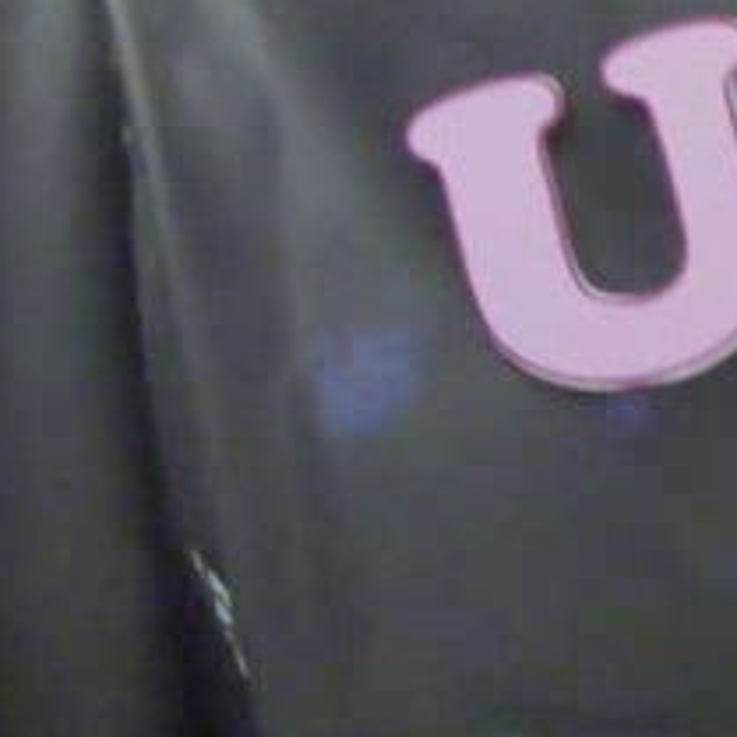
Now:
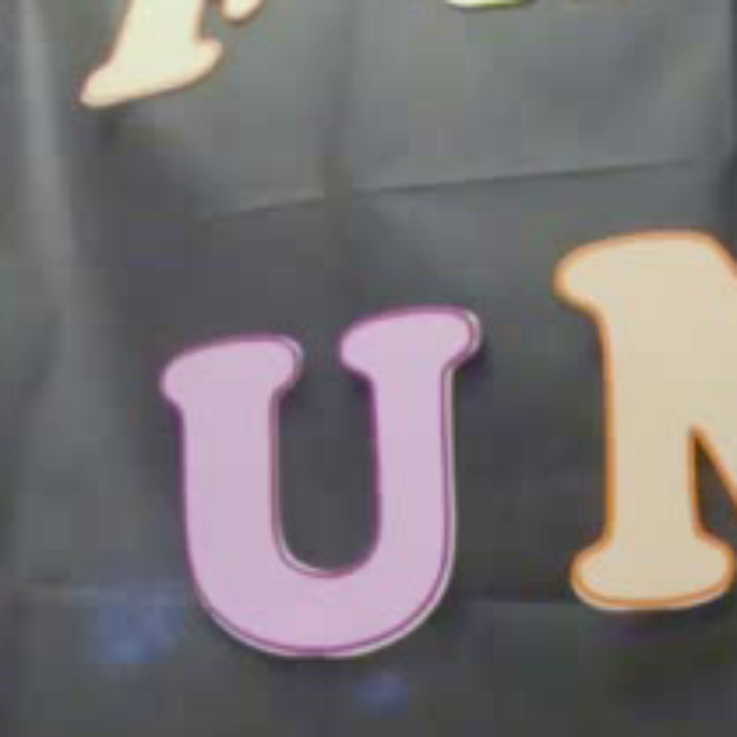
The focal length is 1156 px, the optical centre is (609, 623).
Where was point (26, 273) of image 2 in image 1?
[224, 69]
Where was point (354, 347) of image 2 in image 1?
[618, 71]
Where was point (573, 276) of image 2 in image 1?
out of view
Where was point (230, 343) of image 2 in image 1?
[476, 90]
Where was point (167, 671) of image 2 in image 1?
[482, 428]
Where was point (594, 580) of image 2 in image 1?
out of view
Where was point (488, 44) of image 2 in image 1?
out of view
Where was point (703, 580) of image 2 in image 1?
out of view
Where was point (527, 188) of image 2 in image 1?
out of view
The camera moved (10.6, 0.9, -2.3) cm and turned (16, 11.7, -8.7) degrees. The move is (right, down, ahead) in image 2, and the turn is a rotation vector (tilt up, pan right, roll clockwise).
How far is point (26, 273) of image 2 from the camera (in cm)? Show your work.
In image 1: (224, 69)
Lens distortion: too large to triangulate
Estimated depth ≈ 104.8 cm
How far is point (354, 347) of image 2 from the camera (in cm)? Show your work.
In image 1: (618, 71)
Lens distortion: too large to triangulate
Estimated depth ≈ 95.3 cm
